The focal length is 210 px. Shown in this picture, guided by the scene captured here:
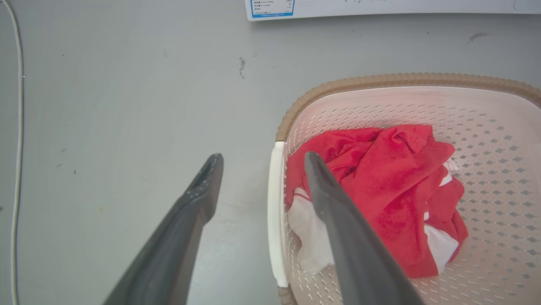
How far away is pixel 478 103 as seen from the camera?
221 mm

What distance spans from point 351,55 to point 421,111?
7.50 inches

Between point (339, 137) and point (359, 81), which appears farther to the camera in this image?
point (339, 137)

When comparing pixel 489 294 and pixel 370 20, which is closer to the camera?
pixel 489 294

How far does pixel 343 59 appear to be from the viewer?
38.8cm

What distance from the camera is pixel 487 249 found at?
25.9 centimetres

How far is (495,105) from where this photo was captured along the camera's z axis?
0.706 feet

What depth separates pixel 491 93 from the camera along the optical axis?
0.20 meters

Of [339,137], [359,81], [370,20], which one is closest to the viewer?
[359,81]

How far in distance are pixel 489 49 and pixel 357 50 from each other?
0.26 metres

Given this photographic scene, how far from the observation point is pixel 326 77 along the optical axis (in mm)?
377

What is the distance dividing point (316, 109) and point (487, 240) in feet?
0.97

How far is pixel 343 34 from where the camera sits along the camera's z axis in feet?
1.31

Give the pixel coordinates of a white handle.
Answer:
[275, 220]

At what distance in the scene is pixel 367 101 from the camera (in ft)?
0.77

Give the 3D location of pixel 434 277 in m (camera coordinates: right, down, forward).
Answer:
(0.220, 0.175, 0.263)

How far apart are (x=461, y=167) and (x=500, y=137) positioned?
0.07 meters

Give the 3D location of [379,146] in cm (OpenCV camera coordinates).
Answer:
(15.2, 0.0, 28.5)
